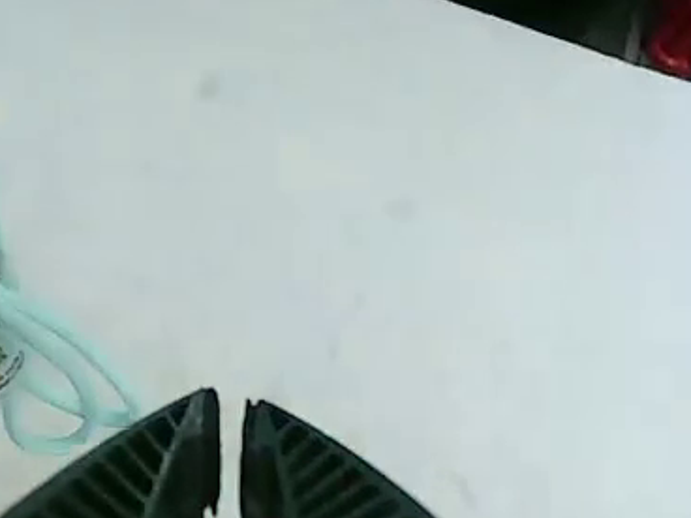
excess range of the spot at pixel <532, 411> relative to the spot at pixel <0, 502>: 0.059 m.
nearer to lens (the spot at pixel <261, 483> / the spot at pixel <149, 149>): The spot at pixel <261, 483>.
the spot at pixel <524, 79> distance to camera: 0.470 m.
